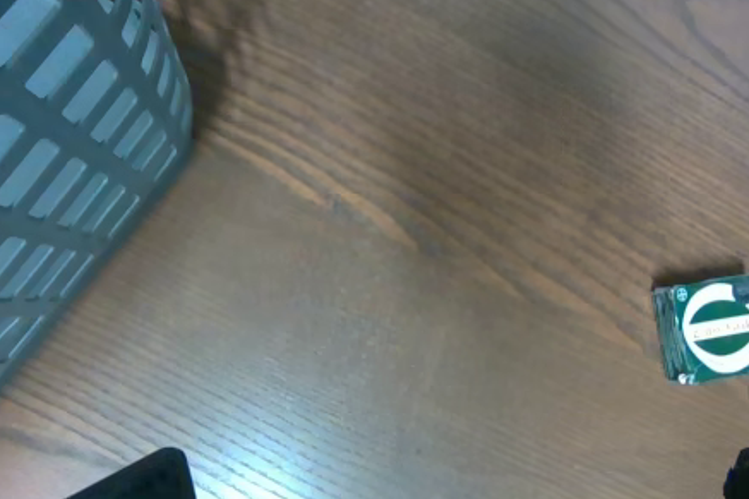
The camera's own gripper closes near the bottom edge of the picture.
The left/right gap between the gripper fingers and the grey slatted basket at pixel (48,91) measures 13cm left.
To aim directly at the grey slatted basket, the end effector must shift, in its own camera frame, up.
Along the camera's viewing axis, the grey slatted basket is 17cm out.
